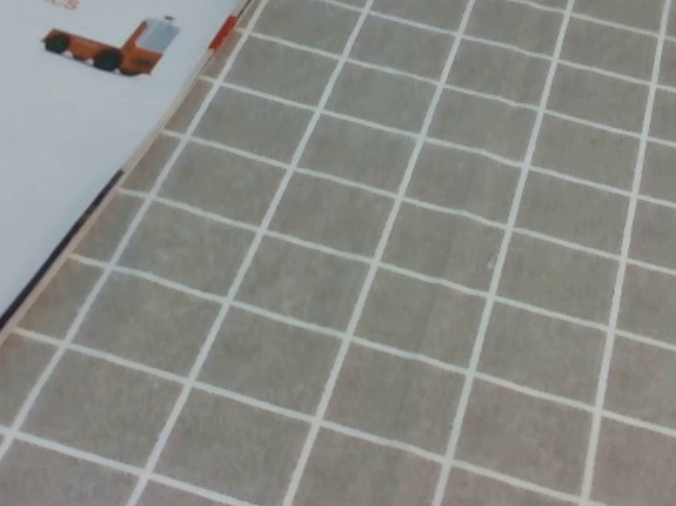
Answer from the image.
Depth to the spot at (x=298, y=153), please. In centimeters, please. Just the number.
44.2
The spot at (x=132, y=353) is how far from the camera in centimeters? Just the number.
36.8
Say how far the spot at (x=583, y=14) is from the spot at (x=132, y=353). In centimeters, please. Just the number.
30.0
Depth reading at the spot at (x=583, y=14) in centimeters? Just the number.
52.6
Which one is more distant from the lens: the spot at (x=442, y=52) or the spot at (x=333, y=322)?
spot at (x=442, y=52)
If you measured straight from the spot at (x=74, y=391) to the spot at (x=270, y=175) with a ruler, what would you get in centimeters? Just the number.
12.9
